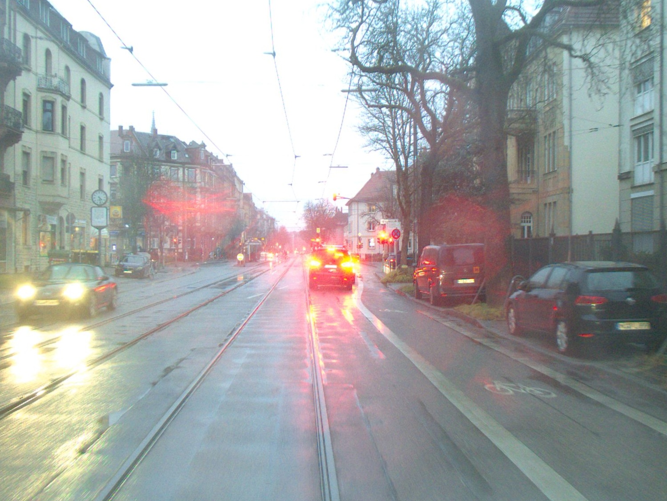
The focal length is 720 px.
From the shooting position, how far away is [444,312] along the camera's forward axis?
807 inches

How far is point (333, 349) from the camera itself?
11.5 meters

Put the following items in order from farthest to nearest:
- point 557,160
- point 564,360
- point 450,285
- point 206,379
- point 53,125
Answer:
point 53,125 → point 557,160 → point 450,285 → point 564,360 → point 206,379

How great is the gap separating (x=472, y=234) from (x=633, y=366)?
31.3m

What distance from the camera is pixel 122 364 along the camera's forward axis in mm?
9804

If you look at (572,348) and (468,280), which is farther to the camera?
(468,280)

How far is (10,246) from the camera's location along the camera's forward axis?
41.6m

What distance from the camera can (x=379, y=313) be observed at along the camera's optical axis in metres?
18.8

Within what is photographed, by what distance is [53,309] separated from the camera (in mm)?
16472

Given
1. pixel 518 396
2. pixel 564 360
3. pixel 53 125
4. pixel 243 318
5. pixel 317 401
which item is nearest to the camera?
pixel 317 401

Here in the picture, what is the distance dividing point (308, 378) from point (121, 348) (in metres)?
4.14

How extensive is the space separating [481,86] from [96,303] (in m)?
10.8

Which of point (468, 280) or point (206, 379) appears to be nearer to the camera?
point (206, 379)

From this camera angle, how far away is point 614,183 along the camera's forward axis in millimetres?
41797

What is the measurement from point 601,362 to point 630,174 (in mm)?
25028

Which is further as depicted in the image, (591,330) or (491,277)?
(491,277)

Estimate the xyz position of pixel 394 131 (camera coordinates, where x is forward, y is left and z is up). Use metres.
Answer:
(38.73, -3.27, 6.09)

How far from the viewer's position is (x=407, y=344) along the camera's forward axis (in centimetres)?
1233

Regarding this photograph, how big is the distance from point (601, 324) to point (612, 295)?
47cm

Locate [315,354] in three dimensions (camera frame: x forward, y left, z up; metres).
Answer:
(10.98, 0.28, -1.51)

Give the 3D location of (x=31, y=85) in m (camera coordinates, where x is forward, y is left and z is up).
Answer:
(44.35, 18.78, 9.76)

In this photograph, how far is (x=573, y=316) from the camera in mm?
11550

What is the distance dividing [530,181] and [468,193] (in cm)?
692
